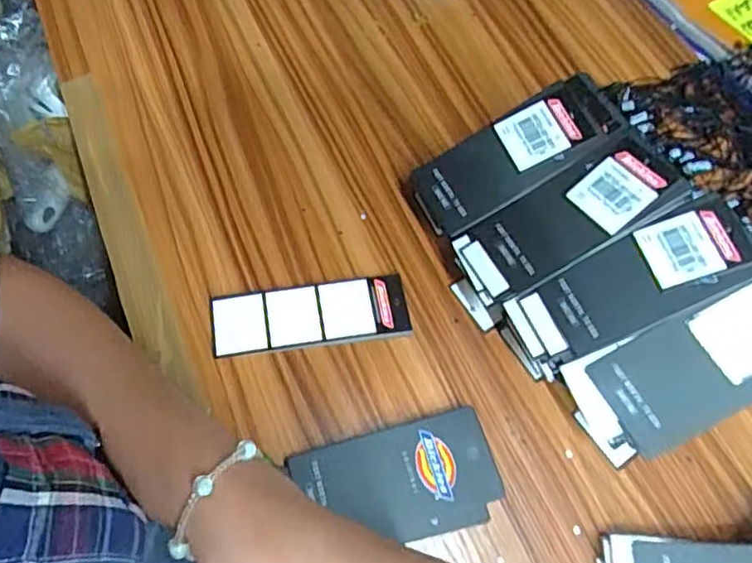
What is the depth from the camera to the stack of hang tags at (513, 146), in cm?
36.9
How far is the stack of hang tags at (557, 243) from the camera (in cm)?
34.7
